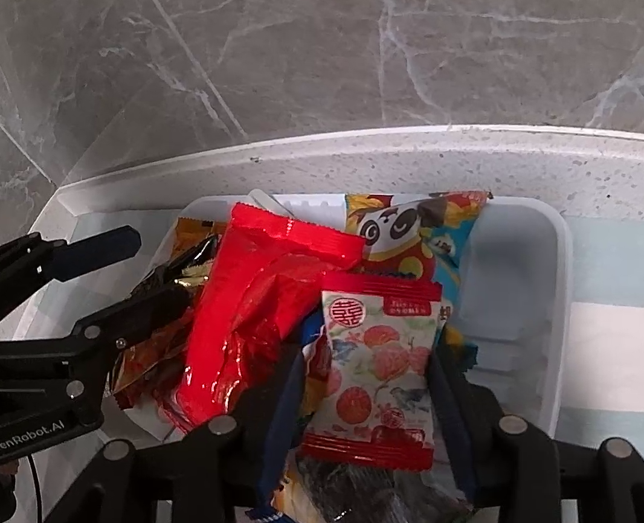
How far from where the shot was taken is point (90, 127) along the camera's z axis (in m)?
0.297

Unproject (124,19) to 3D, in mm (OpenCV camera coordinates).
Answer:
(-132, -152, 172)

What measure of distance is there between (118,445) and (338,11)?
17.8 centimetres

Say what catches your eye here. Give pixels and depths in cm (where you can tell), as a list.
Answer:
- speckled ledge (606,181): 13.4 cm
- panda-print bag (412,229)
- white-and-red lychee sweet packet (376,374): 11.4 cm

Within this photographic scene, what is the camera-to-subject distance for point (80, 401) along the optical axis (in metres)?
0.109

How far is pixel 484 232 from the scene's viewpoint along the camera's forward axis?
0.176 metres

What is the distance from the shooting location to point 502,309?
0.164 metres

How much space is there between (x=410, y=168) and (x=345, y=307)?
103mm

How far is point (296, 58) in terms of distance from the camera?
0.554 ft

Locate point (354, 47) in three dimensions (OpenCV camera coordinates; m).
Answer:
(0.013, -0.101, 0.152)

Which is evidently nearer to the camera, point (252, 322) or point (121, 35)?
point (252, 322)

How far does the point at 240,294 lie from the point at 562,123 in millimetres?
165

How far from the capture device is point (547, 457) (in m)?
0.058

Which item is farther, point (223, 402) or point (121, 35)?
point (121, 35)

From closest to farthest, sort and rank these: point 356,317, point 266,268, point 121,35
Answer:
point 356,317
point 266,268
point 121,35

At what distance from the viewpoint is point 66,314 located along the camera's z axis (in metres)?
0.356

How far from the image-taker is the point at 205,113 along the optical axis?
232 mm
